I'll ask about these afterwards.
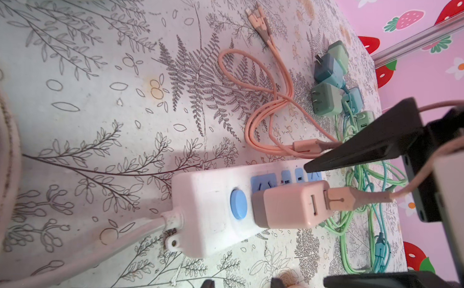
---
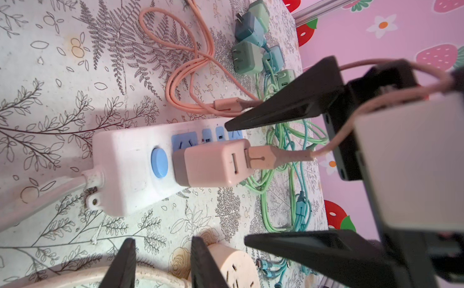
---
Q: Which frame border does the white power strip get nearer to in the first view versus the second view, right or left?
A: right
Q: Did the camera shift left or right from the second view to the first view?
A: left
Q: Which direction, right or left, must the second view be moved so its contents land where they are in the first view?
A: right
